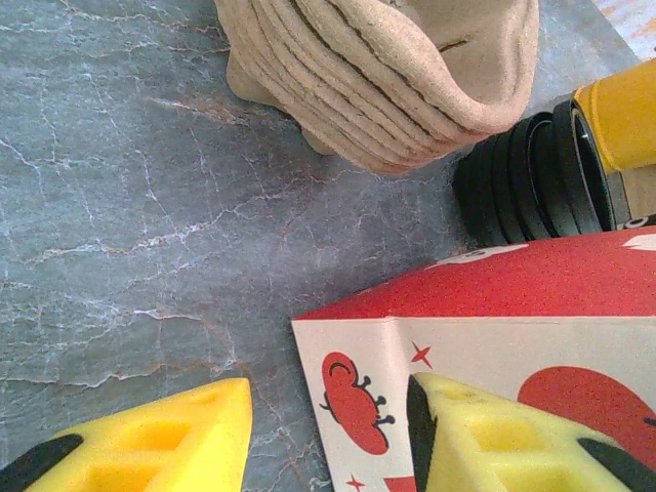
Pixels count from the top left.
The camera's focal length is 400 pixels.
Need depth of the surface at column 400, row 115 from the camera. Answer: About 12.4 cm.
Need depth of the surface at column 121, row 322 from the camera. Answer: About 13.5 cm.
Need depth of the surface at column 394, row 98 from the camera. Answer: About 11.7 cm.
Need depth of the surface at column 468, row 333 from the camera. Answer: About 10.7 cm.
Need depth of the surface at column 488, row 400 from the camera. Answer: About 7.6 cm.
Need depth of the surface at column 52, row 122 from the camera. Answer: About 13.0 cm.
